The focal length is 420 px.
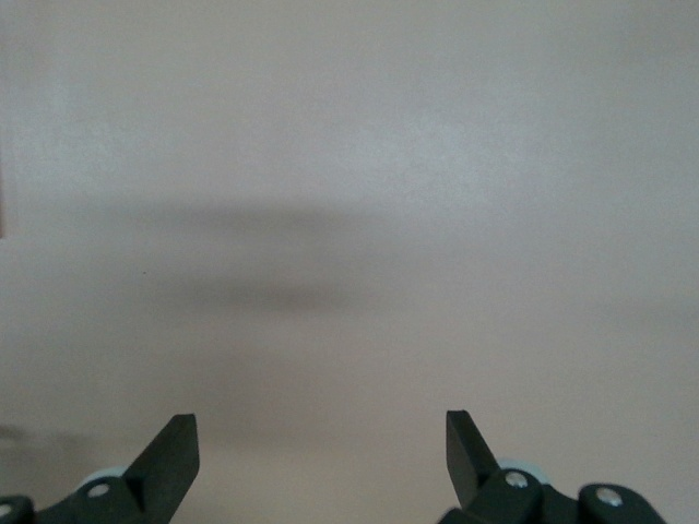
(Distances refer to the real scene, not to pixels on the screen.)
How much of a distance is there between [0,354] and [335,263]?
0.46 metres

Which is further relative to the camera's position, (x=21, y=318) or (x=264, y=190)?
(x=21, y=318)

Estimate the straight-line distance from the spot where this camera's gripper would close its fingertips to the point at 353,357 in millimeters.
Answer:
381

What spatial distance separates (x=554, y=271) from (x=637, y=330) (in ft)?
0.44

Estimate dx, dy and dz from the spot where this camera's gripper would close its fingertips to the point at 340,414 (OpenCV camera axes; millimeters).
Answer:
(-5, 138, 391)

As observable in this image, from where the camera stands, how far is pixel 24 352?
0.55 m

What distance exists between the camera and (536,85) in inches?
18.77

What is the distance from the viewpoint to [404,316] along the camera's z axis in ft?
1.74

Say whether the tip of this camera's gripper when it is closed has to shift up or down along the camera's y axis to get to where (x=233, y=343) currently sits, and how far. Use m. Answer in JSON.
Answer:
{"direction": "down", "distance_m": 0.042}

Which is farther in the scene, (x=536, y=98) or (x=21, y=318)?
(x=21, y=318)

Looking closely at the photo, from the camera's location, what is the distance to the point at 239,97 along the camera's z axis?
485mm

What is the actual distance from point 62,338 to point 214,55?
40.5 cm

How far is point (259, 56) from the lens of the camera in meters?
0.48

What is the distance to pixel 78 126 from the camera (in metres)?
0.49

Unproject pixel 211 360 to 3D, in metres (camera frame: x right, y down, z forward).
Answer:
(-0.182, 0.125, 0.544)

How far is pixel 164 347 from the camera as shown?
54.2cm

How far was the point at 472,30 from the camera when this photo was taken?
46.7cm

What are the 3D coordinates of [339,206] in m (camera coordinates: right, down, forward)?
(-0.016, -0.068, 0.506)

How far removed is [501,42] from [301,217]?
301 mm

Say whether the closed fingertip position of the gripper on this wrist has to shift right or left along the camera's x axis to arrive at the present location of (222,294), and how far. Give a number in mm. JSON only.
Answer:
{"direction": "left", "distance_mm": 152}

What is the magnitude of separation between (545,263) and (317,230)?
11.06 inches

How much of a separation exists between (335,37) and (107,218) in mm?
347

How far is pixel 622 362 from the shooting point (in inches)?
21.08

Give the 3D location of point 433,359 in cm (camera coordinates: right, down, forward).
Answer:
(10.3, 12.2, 53.9)

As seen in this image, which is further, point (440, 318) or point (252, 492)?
point (252, 492)
